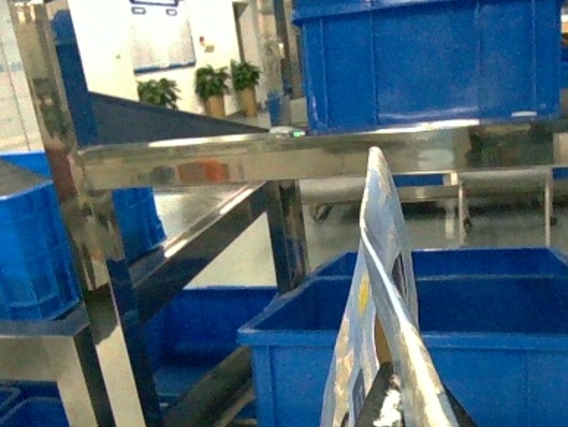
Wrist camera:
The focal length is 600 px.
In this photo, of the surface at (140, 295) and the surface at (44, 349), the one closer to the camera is the surface at (44, 349).
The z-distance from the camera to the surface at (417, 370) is 3.1 in.
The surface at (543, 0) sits 27.9 in from the camera.
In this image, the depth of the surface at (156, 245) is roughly 38.1 in.
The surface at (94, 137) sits 24.4 in from the camera.
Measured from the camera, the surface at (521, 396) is 23.6 in away.
